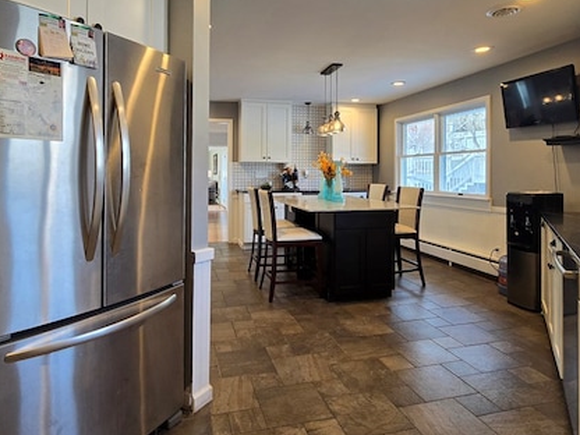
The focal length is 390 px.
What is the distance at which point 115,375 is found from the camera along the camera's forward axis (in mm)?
1574

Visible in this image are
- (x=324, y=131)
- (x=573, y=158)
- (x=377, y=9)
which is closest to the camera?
(x=377, y=9)

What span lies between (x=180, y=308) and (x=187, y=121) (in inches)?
36.4

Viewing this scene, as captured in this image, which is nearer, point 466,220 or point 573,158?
point 573,158

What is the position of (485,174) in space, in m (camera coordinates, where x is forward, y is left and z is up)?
(4.82, -2.35, 0.53)

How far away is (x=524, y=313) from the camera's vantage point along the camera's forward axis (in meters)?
3.54

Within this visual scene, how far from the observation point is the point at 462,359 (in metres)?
2.68

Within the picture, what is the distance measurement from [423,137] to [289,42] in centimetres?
321

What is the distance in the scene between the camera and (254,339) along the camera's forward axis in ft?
9.65

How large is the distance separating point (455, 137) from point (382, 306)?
113 inches

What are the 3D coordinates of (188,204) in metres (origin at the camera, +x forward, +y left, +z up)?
(1.97, 0.52, 0.07)

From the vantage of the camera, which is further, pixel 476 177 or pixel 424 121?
pixel 424 121

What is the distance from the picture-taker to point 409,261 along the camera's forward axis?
5.41 metres

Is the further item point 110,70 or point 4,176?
point 110,70

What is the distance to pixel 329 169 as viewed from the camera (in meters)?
4.56

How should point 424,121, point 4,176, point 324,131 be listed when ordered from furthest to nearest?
point 424,121, point 324,131, point 4,176

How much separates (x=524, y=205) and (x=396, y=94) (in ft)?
10.4

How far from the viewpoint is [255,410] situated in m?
2.08

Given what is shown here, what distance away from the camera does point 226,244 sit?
6.65 metres

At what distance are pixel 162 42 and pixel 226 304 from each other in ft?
7.93

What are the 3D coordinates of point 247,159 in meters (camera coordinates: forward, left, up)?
(6.37, 0.71, 0.97)

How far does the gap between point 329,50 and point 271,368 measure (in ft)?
9.67

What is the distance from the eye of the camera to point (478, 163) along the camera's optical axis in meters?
4.98
